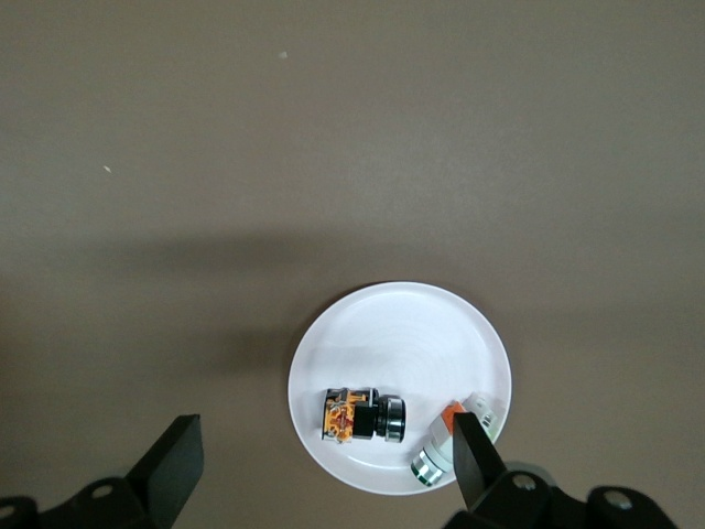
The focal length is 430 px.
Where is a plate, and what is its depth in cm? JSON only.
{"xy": [410, 341], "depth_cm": 36.0}
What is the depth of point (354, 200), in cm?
34.9
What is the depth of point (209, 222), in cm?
34.8
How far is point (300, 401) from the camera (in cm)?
35.7
